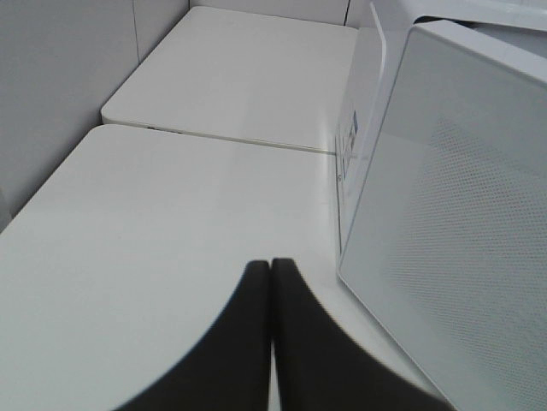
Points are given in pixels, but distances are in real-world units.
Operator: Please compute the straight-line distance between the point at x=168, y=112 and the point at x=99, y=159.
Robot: 147 mm
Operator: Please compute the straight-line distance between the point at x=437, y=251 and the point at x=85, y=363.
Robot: 276 mm
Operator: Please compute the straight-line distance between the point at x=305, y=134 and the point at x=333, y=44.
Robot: 402 mm
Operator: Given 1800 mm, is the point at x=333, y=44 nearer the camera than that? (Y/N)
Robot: Y
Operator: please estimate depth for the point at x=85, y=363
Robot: 329 mm
